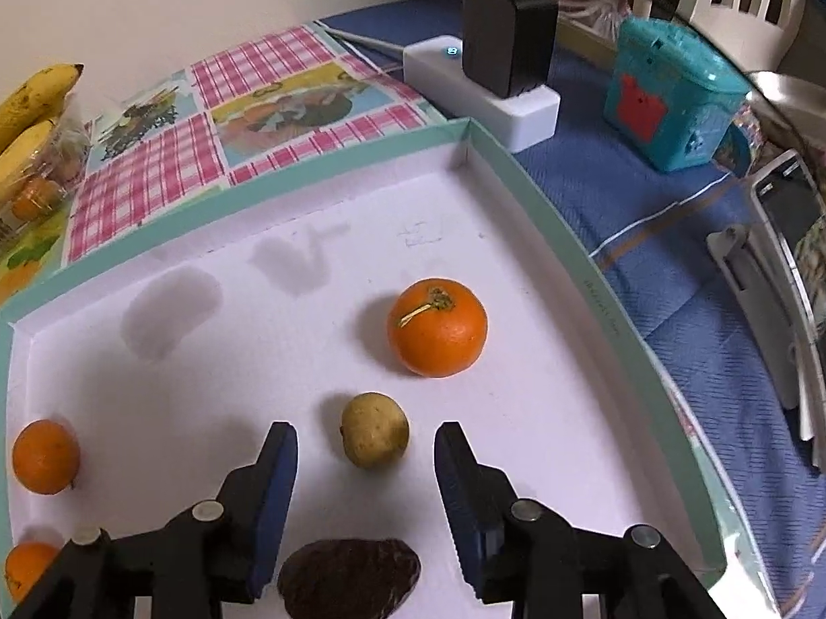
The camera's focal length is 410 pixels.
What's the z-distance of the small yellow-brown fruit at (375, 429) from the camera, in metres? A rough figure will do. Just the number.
0.13
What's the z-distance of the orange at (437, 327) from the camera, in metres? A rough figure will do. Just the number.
0.13
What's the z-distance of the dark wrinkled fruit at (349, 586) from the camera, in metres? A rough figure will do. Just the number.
0.10
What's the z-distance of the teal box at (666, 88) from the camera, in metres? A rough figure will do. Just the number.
0.16
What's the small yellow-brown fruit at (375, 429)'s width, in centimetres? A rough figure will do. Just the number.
2
